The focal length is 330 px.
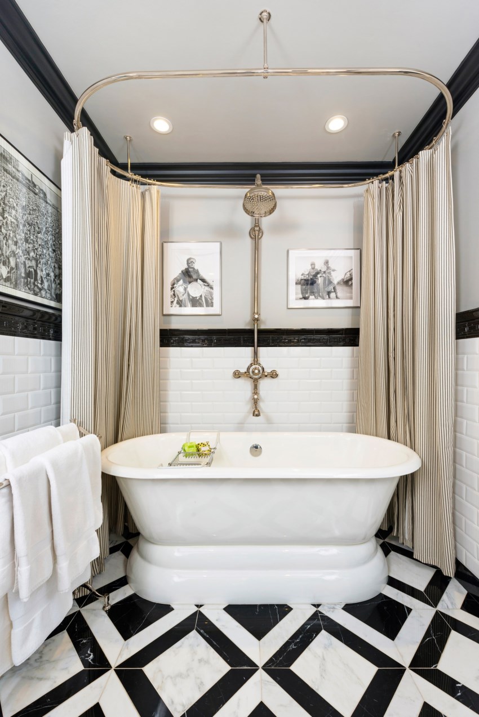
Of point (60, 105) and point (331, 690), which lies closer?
point (331, 690)

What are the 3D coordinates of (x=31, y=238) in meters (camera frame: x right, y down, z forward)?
(-0.95, -0.55, 1.51)

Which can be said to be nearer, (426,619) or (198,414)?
(426,619)

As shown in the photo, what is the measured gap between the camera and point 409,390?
189 cm

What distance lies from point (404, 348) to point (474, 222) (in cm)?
72

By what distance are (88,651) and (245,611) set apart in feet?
2.11

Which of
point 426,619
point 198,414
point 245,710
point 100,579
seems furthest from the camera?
point 198,414

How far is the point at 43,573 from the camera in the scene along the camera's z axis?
3.64ft

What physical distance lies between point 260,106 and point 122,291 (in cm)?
133

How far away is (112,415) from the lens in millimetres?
1921

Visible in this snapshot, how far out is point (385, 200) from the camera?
2129mm

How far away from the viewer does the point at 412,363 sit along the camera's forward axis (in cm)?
189

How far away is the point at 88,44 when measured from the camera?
152 cm

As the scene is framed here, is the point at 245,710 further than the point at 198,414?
No

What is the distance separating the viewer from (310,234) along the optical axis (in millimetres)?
2430

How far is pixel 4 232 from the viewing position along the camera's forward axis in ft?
4.38

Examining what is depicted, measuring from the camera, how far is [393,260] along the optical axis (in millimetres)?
2057

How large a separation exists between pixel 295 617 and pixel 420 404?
47.4 inches

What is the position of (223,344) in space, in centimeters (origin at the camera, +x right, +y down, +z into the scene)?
(-12, -10, 242)

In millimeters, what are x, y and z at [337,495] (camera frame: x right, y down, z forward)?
(442, 621, 1492)

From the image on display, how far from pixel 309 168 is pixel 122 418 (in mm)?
2155

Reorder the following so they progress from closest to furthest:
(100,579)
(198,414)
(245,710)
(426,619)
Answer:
(245,710)
(426,619)
(100,579)
(198,414)

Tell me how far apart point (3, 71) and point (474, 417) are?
2607 mm
